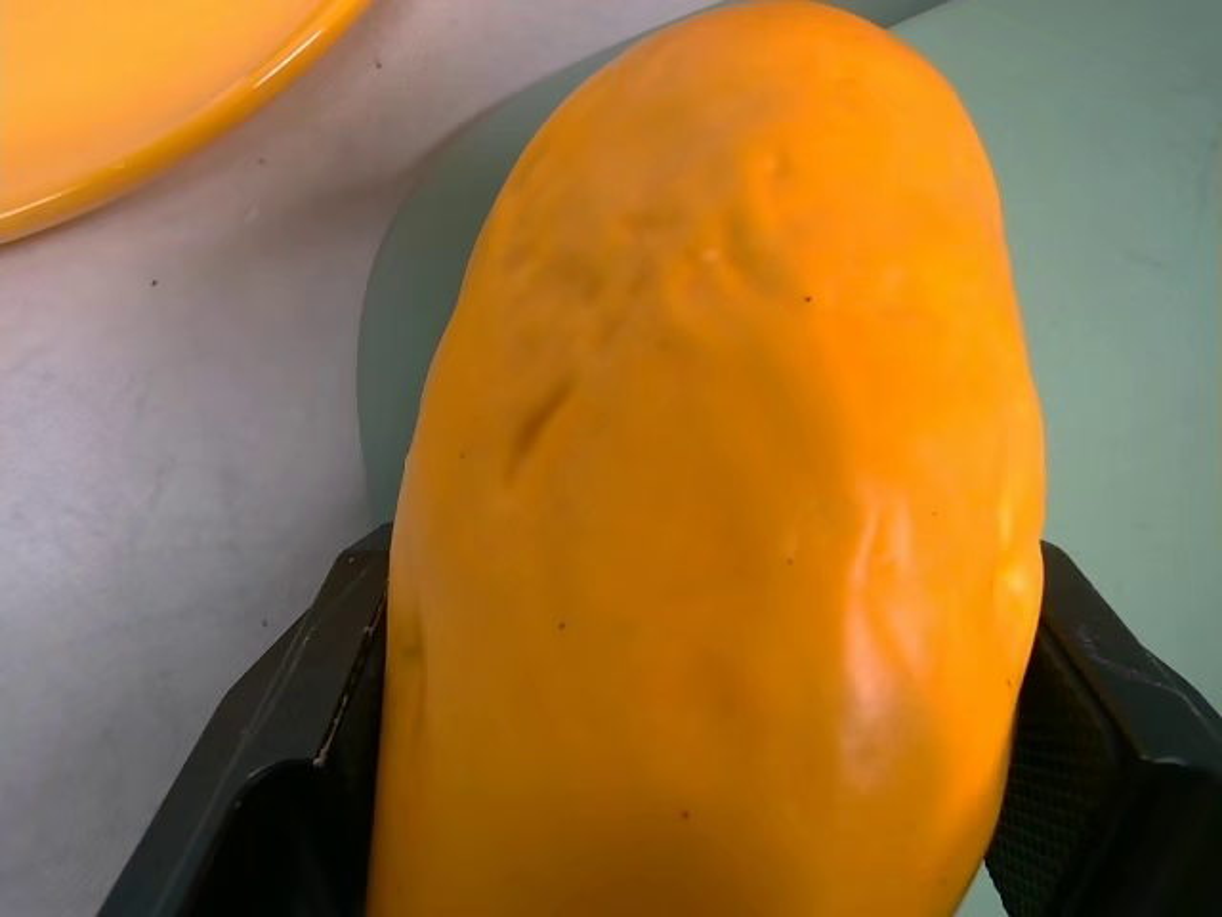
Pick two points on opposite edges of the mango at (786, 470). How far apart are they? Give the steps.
Actual span ≈ 5.5 cm
Opposite edges: (410, 447), (1043, 486)
Apparent span = √((1043 − 410)² + (486 − 447)²) = 634 px
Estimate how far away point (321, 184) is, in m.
0.119
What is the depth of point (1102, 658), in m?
0.063
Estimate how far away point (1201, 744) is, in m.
0.057
